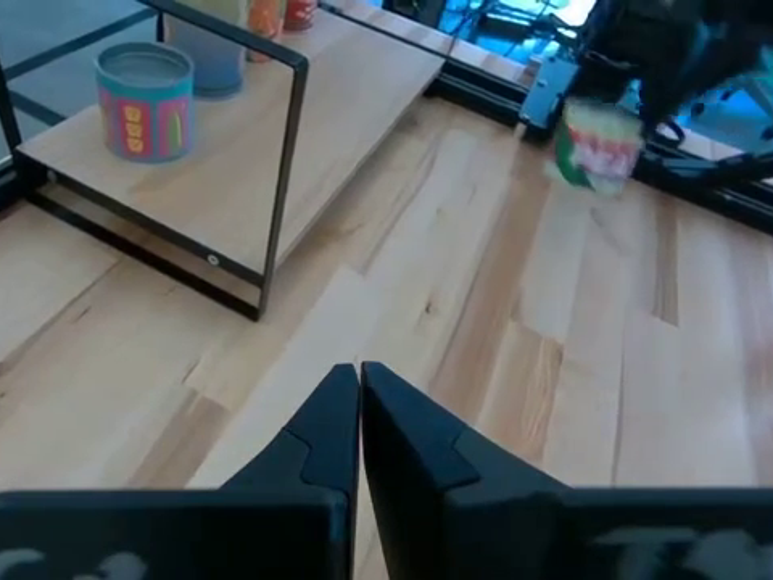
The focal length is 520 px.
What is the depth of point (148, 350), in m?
0.32
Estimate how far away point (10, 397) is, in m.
0.29
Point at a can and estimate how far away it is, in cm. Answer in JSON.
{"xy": [145, 71], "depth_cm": 34.8}
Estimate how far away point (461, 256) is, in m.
0.44
